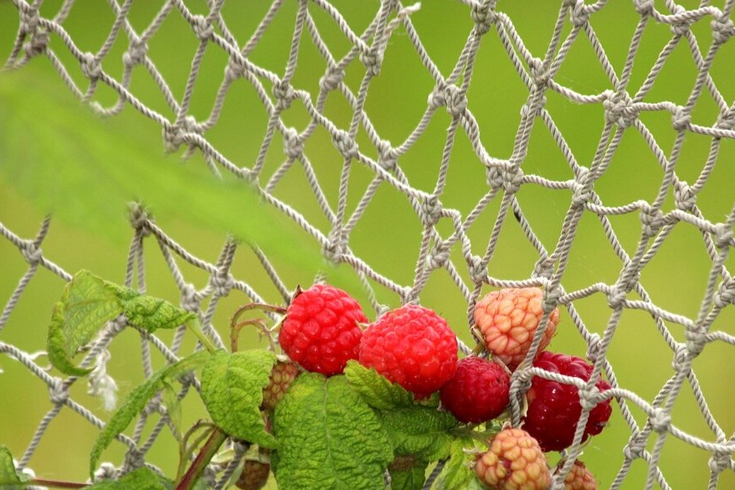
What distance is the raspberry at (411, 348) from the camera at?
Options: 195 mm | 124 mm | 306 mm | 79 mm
306 mm
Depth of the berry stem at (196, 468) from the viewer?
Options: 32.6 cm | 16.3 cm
32.6 cm
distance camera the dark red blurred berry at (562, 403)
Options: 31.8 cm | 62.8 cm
31.8 cm
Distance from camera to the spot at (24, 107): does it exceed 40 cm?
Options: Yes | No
No
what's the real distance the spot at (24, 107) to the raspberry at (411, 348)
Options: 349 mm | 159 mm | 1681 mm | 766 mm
159 mm
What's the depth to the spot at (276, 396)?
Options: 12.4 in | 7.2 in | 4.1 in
12.4 in
